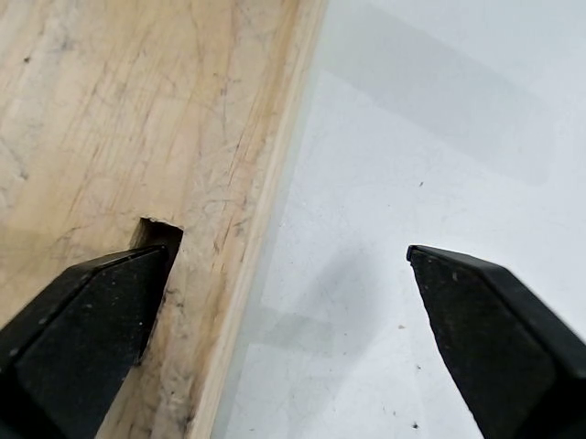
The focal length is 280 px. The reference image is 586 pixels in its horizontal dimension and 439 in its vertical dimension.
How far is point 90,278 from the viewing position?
2.75 inches

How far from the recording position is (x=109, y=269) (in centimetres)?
7.4
